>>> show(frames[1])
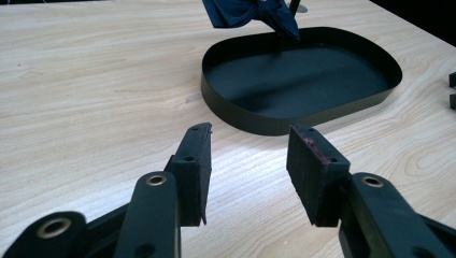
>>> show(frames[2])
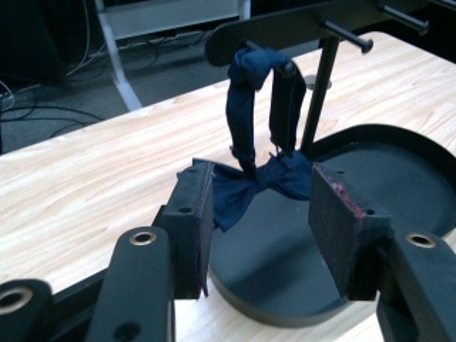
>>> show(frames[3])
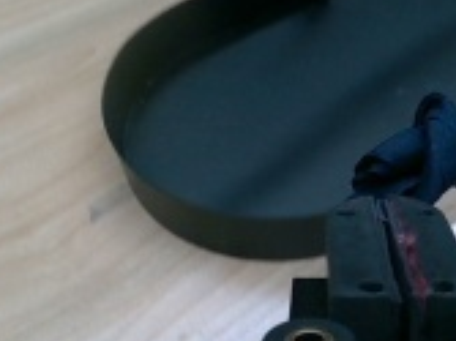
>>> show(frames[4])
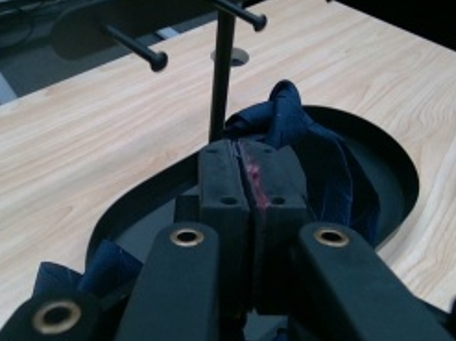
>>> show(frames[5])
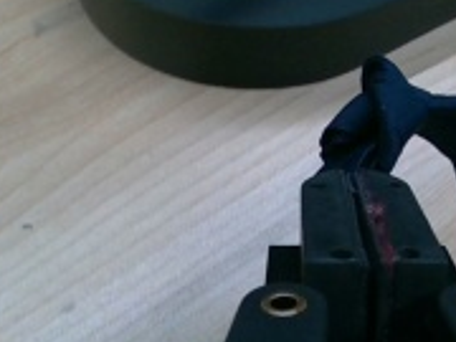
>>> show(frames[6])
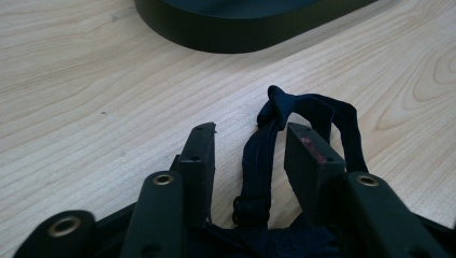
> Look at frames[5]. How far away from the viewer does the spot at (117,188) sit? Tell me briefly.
It's 182 millimetres away.
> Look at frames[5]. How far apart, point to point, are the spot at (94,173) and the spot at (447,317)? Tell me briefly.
Around 140 millimetres, point to point.
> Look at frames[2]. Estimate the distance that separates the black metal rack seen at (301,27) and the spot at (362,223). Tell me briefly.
Just about 167 millimetres.
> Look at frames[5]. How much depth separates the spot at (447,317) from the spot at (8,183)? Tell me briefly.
Roughly 119 millimetres farther from the camera.
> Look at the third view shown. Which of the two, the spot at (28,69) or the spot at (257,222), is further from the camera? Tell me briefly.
That would be the spot at (28,69).
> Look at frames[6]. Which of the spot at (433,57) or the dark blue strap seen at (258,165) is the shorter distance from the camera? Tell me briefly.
The dark blue strap seen at (258,165), it seems.
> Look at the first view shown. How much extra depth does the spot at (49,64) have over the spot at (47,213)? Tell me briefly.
by 102 millimetres
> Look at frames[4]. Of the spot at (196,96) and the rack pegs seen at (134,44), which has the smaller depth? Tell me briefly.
It looks like the rack pegs seen at (134,44) is nearer.
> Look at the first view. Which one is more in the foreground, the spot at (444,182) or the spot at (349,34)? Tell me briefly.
The spot at (444,182) is in front.
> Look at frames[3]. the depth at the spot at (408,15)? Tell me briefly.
I'd say 324 millimetres.
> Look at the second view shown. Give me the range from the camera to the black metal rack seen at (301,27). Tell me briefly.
200 millimetres, roughly.
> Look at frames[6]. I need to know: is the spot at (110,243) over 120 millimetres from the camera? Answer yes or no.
no
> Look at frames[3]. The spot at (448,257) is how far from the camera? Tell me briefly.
Roughly 84 millimetres from the viewpoint.
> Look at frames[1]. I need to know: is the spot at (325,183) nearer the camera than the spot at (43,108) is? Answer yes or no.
yes
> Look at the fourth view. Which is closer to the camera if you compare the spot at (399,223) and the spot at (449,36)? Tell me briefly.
the spot at (399,223)
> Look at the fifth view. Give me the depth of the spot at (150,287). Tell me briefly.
It's roughly 163 millimetres from the lens.
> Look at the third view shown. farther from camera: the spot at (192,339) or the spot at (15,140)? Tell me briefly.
That would be the spot at (15,140).
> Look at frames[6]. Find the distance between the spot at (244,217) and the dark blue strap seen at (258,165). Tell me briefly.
It comes to 23 millimetres.
